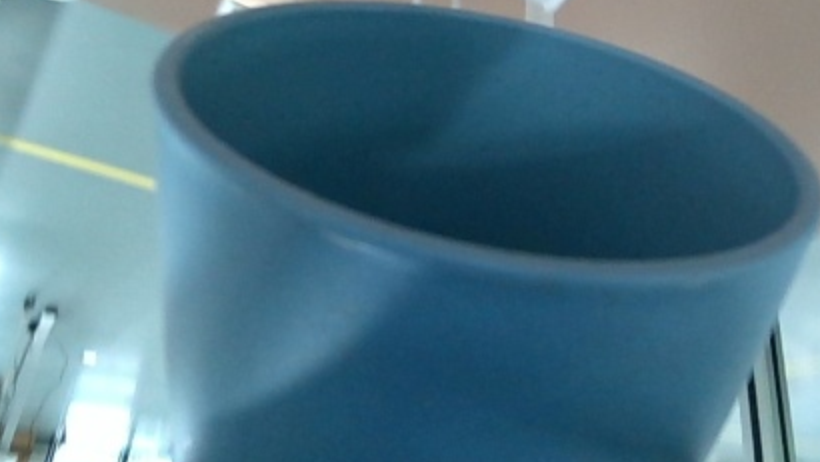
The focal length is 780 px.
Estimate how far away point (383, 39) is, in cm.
12.5
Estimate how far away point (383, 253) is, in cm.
6.9
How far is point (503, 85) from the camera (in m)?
0.14
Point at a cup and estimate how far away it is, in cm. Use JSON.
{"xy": [485, 255], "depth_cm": 7.0}
